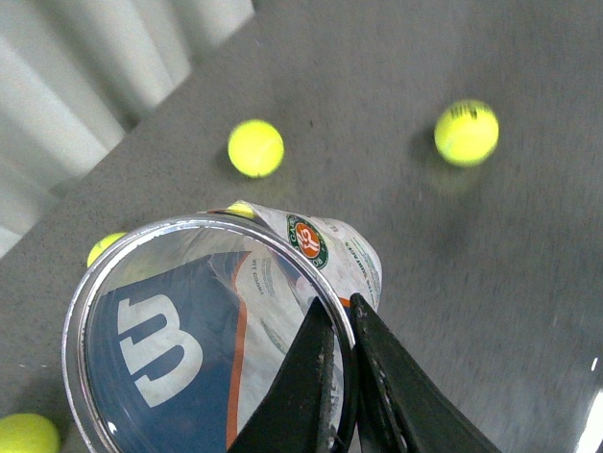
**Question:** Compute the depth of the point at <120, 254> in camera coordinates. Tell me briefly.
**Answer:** Maybe 107 mm.

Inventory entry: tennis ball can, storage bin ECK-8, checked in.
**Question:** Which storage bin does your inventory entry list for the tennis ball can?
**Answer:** The entry lists storage bin ECK-8.

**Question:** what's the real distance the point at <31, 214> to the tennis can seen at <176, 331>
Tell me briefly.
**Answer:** About 479 mm apart.

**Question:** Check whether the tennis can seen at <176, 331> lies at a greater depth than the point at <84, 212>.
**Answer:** no

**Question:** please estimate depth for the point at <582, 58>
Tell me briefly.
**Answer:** Maybe 556 mm.

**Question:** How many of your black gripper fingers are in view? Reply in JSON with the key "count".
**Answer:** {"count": 2}

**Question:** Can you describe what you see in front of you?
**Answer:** I see a tennis ball can with a blue, orange and white label at my black gripper, above a dark grey surface. Yellow tennis balls are scattered around it. A pale, ridged, curtain-like surface fills the upper left corner.

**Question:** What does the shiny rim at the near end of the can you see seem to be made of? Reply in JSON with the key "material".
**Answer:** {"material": "metal"}

